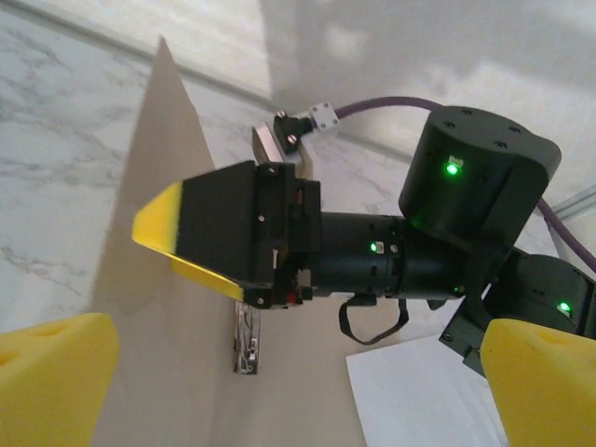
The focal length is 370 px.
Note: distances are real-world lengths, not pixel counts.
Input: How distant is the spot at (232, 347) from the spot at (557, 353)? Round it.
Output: I get 36 centimetres.
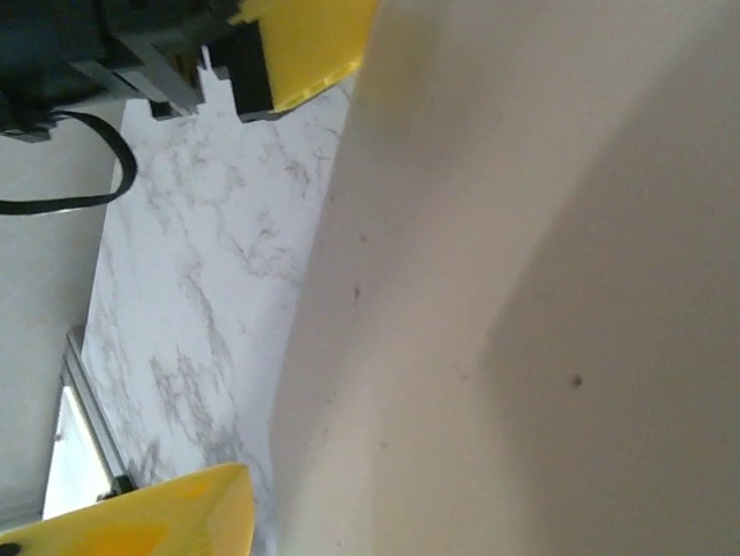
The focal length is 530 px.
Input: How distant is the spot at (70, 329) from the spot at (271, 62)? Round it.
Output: I get 51 centimetres.
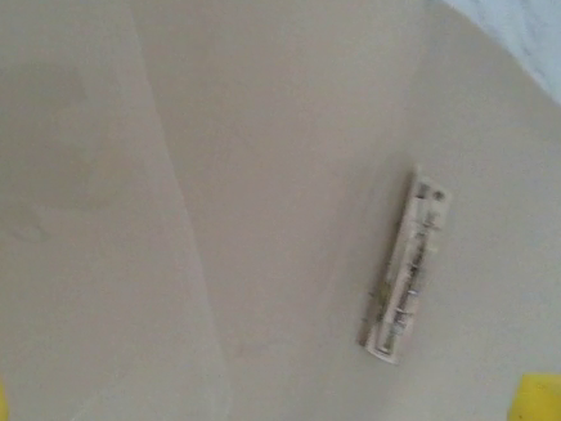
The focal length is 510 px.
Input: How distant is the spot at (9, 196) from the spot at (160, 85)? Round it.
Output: I get 8 centimetres.
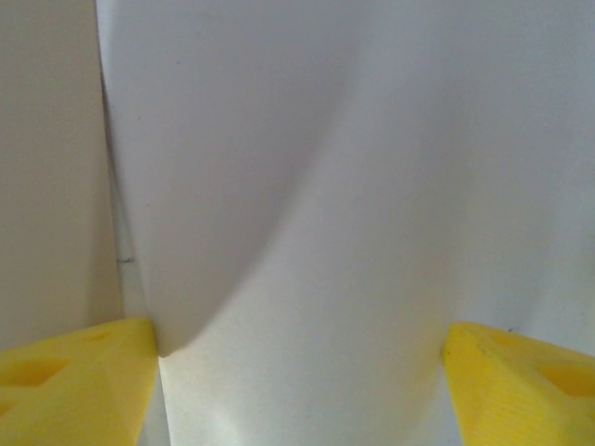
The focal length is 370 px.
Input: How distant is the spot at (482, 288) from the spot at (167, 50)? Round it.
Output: I get 12 centimetres.
